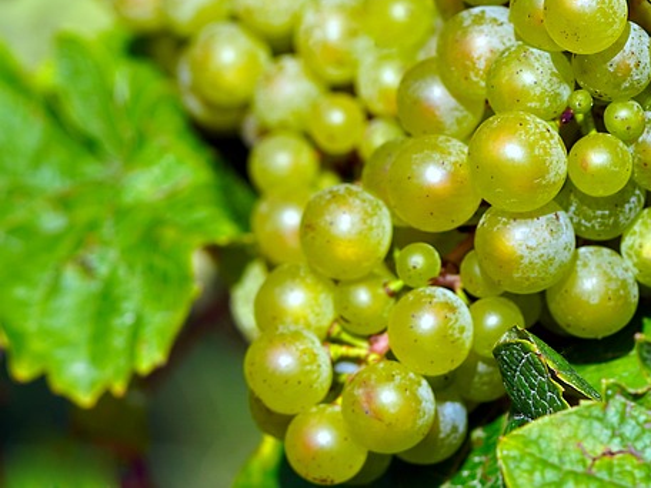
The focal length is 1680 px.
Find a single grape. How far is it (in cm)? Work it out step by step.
Position in the image: (594, 294)
Endpoints: (567, 331), (621, 257)
Size in the image = √((621 − 567)² + (331 − 257)²) = 92 px
Physical size ≈ 1.3 cm
Distance from the camera = focal length × physical size ÷ size in the image = 1680 × 1.3 ÷ 92 = 23.7 cm
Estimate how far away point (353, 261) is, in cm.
23.8
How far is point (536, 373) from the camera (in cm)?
22.5
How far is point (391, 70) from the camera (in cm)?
26.6
